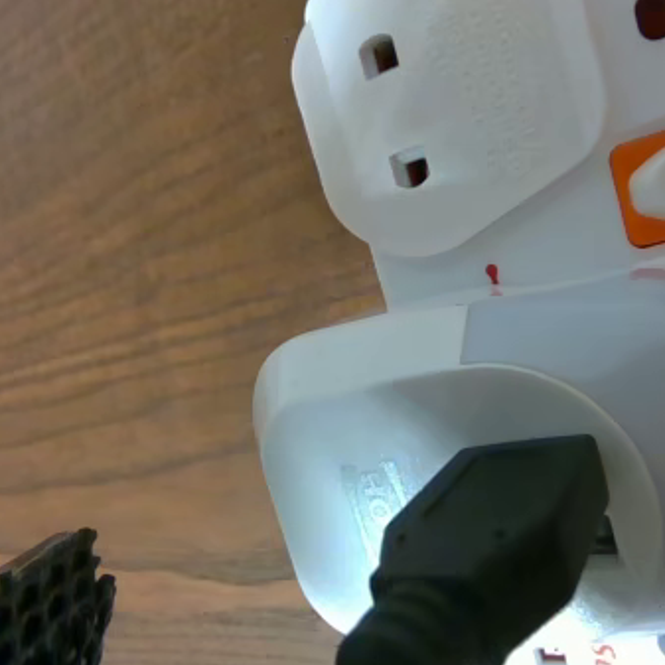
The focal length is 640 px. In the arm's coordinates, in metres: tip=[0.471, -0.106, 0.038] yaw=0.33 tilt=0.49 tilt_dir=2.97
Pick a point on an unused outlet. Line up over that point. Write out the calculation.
Unused outlet: at (377, 52)
Where the gripper would land: (385, 567)
Error right in the image ≈ -0.011 m
Error up in the image ≈ 0.077 m
Image right, in the arm's axes = (cos(yaw), sin(yaw)) = (cos(0.33), sin(0.33)) = (0.946, 0.324)
Image up, in the arm's axes = (-sin(yaw), cos(yaw)) = (-0.324, 0.946)
Move = error right × image right + error up × image up = -0.011 × (0.946, 0.324) + 0.077 × (-0.324, 0.946) = (-0.035, 0.069) m
Target = tip + move = (0.471, -0.106) + (-0.035, 0.069) = (0.436, -0.037) m
Length of the move = √((-0.035)² + 0.069²) = 0.077 m
Lined up before moving (within 0.02 m)? 0.077 ≥ 0.02, so no
